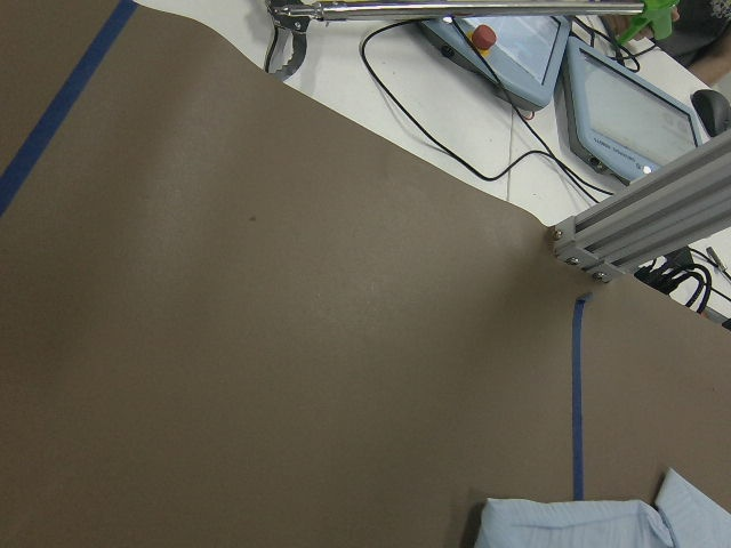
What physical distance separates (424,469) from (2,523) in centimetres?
21.2

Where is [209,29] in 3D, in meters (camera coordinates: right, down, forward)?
(-0.108, -0.171, 0.366)

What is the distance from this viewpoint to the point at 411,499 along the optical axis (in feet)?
1.013

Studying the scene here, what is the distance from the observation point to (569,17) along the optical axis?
31.91 inches

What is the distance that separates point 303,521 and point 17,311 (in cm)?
17.4

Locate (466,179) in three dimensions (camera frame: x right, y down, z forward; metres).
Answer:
(0.115, -0.111, 0.606)

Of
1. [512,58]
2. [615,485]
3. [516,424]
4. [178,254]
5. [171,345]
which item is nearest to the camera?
[171,345]

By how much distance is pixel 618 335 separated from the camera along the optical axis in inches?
18.11

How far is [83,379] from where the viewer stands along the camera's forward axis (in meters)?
0.251

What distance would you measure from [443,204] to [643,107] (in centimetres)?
59.5

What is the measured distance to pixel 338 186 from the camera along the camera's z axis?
1.217 ft

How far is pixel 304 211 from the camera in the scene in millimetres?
348

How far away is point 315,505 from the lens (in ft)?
0.924

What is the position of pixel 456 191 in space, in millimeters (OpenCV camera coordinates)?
(72, -69, 427)

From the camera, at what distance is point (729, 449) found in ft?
1.568

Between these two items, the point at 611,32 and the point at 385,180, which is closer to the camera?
the point at 385,180

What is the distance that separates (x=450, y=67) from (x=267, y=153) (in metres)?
0.406

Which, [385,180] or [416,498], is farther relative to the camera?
[385,180]

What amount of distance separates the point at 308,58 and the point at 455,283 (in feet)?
1.023

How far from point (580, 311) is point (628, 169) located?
0.380 metres

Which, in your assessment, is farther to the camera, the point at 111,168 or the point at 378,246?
the point at 378,246

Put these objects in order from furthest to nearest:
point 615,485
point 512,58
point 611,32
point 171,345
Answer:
point 611,32 > point 512,58 > point 615,485 > point 171,345

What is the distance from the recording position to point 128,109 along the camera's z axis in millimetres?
314
